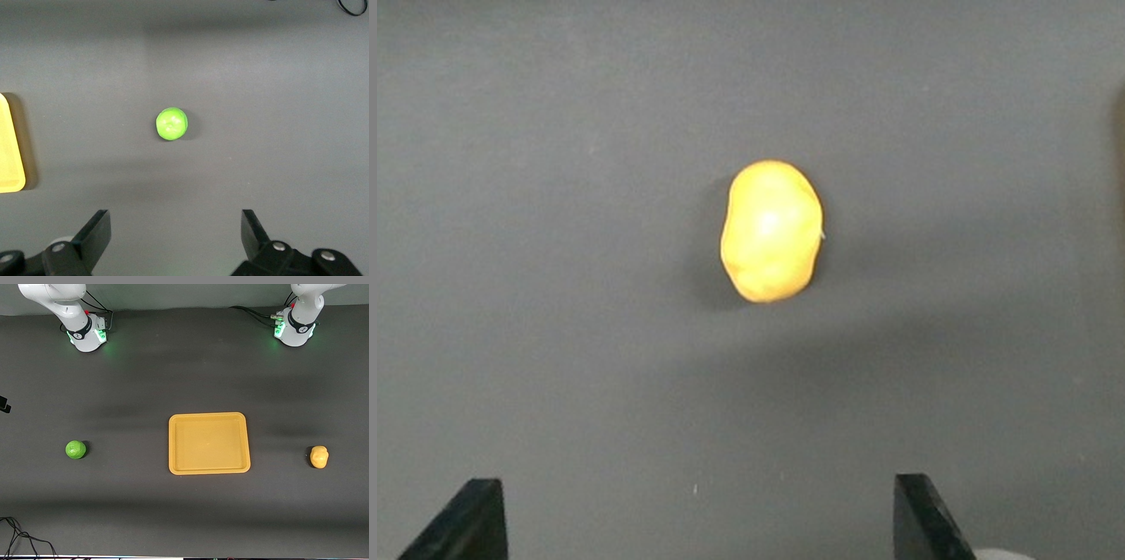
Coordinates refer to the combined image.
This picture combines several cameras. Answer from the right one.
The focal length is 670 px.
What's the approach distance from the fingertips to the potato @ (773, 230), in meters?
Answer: 0.269
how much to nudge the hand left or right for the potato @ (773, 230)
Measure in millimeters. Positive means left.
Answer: -29
